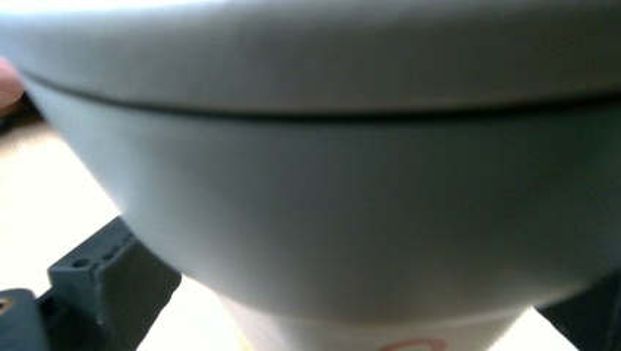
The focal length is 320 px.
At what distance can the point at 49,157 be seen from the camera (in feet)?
0.865

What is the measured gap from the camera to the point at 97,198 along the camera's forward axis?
221 millimetres

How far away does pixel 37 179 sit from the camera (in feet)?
0.793

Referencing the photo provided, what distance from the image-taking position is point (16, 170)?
25.2cm

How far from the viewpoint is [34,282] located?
0.561 feet

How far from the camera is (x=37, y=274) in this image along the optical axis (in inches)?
6.91

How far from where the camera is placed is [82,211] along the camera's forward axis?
0.694 ft

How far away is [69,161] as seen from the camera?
25.7 cm
